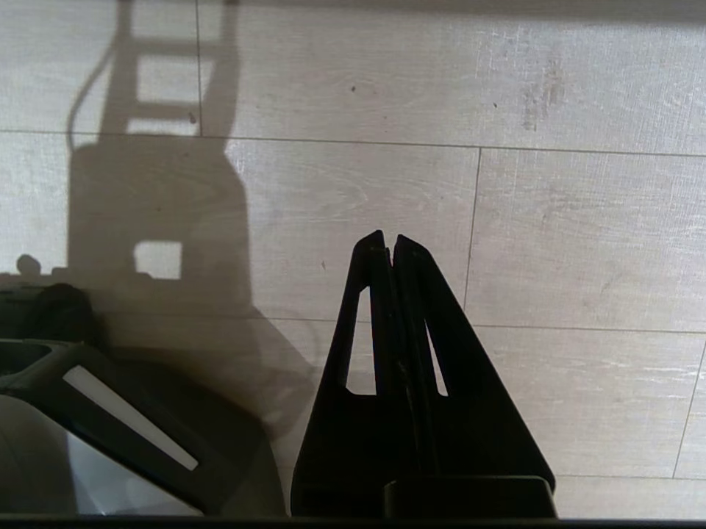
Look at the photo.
Looking at this photo, is the surface at x=31, y=171 farther from the camera than the surface at x=119, y=377? (Y/N)

Y

The surface at x=201, y=283 closer than 80 centimetres to the lens? (Y/N)

Y

Tell me how far into the scene the surface at x=209, y=242 sits, measured from the camera.

51.6 centimetres

What's the distance to the surface at x=342, y=164 from the camera position?

49.4 centimetres

What's the distance from my viewpoint to the surface at x=245, y=120?

48.3 centimetres

The surface at x=245, y=92 — depth?

47.6 centimetres

how far the surface at x=201, y=283 from the surface at x=342, y=164

20.5 centimetres

